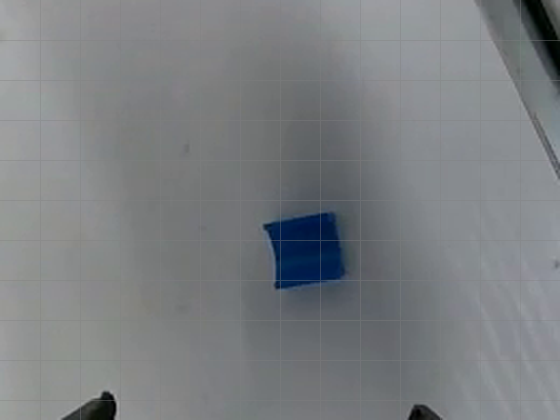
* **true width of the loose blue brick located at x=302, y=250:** 1.6 cm.
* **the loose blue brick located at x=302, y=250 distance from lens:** 20.2 cm.
